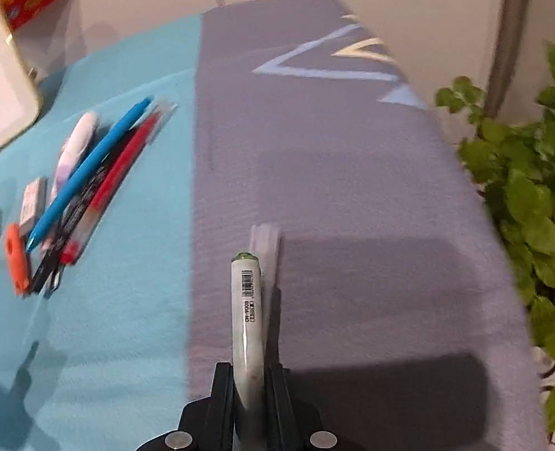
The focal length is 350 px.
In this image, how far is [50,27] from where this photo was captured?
48.3 cm

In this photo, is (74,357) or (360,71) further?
(360,71)

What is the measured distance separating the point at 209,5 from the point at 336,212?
550 mm

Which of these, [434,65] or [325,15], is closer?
[325,15]

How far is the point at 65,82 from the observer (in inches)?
14.04

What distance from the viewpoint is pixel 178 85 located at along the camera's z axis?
269 mm

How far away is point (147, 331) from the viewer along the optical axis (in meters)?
0.146

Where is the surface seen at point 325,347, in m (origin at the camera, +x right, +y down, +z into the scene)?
(0.020, 0.047, 0.129)

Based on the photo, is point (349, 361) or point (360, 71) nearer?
point (349, 361)

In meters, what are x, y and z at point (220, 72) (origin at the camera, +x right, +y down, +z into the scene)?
(-0.044, -0.130, 0.267)

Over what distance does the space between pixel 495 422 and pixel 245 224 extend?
146 mm

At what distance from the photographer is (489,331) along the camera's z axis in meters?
0.121

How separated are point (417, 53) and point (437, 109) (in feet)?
0.493

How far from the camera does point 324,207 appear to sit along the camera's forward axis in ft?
0.559

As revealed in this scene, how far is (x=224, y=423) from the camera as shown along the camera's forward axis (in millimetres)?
80

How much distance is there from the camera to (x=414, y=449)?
0.100m

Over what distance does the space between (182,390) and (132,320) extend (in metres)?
0.045
